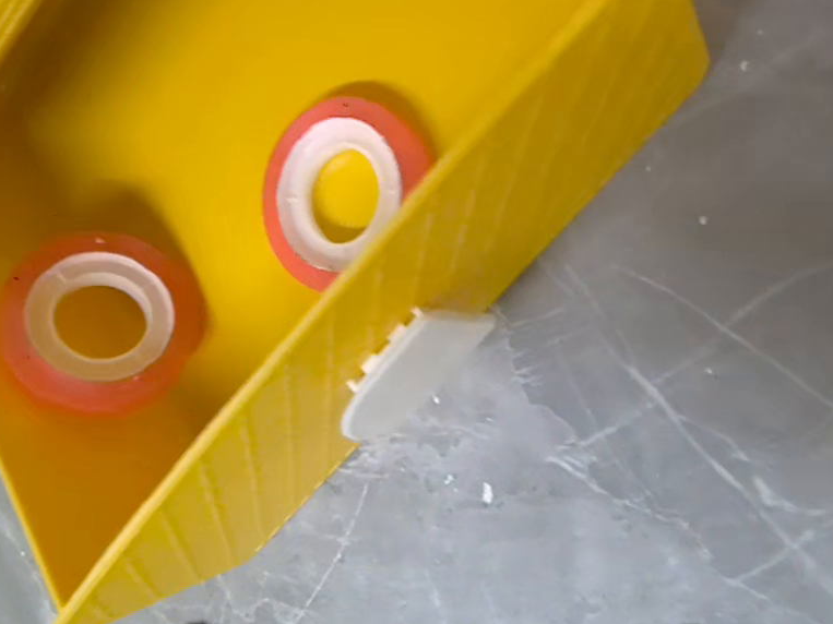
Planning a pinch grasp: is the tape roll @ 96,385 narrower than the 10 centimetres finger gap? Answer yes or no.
yes
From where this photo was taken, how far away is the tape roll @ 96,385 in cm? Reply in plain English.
About 20.7 centimetres.
